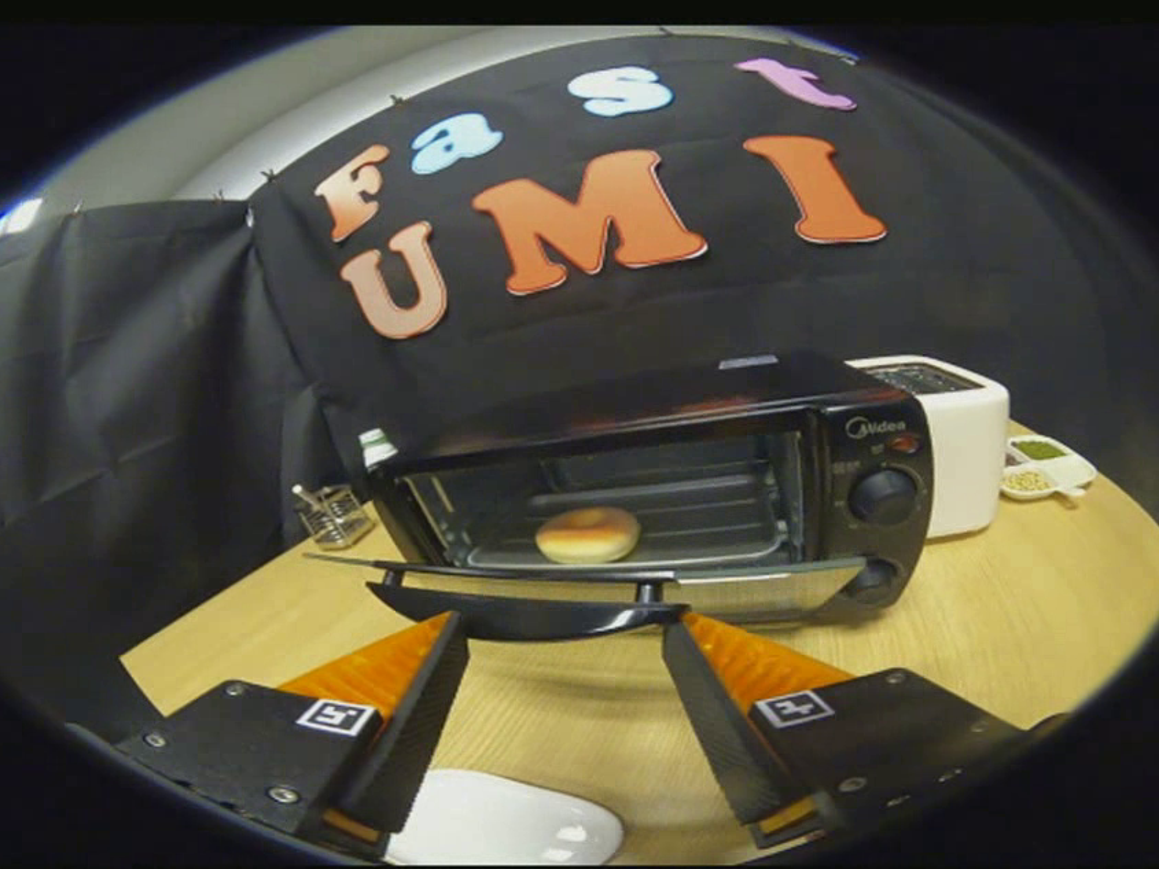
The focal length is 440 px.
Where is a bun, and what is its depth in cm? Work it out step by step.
Position in the image: (588, 534)
Edge pixels: (534, 536), (639, 536)
Size in the image = 639 − 534 = 105 px
Real size ≈ 7.7 cm
Distance = focal length × real size ÷ size in the image = 440 × 7.7 ÷ 105 = 32.3 cm
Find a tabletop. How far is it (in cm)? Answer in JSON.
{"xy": [907, 639], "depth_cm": 20.0}
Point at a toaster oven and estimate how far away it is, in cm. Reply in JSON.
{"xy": [673, 488], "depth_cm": 40.5}
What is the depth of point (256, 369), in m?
1.011
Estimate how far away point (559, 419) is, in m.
0.299
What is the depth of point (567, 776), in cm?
19.5
